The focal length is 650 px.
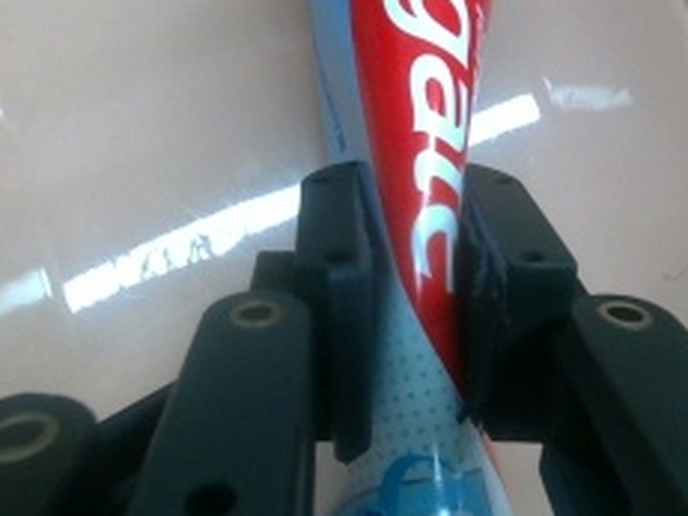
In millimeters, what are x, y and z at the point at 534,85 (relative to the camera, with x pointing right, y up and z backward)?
(43, 39, -146)

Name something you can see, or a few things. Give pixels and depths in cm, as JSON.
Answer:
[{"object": "toothpaste tube", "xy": [415, 204], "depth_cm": 9.6}]

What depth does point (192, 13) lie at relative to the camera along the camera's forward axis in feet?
0.482

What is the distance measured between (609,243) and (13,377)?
130mm

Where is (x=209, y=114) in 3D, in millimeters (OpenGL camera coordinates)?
(-29, 31, -144)

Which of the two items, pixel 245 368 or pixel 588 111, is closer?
pixel 245 368

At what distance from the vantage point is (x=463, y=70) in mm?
102

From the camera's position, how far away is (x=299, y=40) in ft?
0.487

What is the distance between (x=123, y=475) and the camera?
0.068 meters

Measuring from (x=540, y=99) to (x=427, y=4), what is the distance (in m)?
0.055

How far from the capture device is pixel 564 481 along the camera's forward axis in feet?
0.259

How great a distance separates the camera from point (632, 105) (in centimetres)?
14.6

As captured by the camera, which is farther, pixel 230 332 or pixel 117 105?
pixel 117 105

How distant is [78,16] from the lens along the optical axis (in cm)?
14.4

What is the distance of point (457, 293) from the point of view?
95mm

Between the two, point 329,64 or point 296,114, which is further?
point 296,114

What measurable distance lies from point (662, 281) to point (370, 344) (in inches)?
3.50
